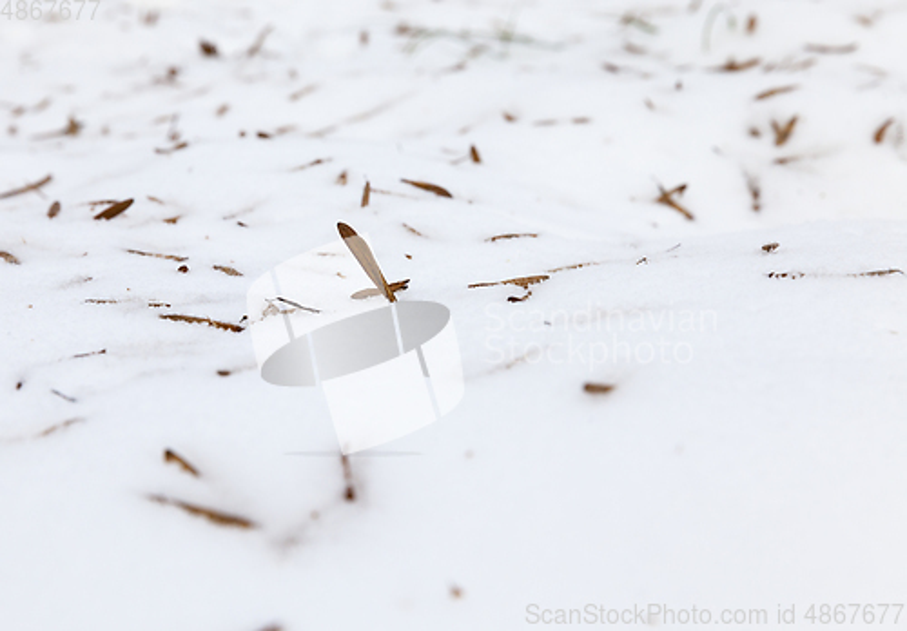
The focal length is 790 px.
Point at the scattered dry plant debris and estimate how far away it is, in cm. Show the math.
Location: (205, 514)
Edges: (149, 495), (256, 526)
Size in the image = sqrt((256 - 149)**2 + (526 - 495)**2) = 111 px
Physical size ~ 3.2 cm
Distance from the camera = focal length * physical size / size in the image = 790 * 3.2 / 111 = 22.8 cm
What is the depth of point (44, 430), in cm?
25.0
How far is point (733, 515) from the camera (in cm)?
21.9
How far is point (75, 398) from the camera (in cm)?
26.3
